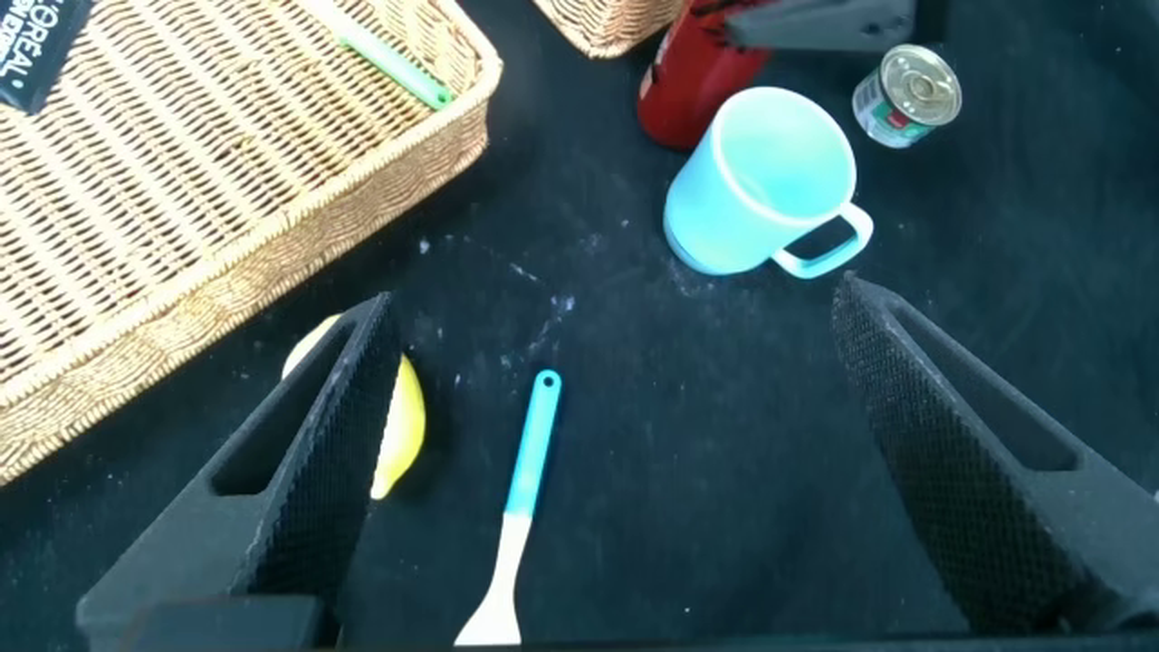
Would the lemon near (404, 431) have to move rightward in the picture to reach its centre?
=> yes
Of the blue handle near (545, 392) and the light blue mug, how many sit further right in the photo than the light blue mug: none or one?
=> none
Sweeping your gaze down the frame from its upper edge, which would you notice first, the blue handle or the light blue mug?
=> the light blue mug
Which half of the picture (right or left) would you mask so that the light blue mug disappears?
=> right
If you had to point to where the lemon isn't, would you point left or right of centre?
=> right
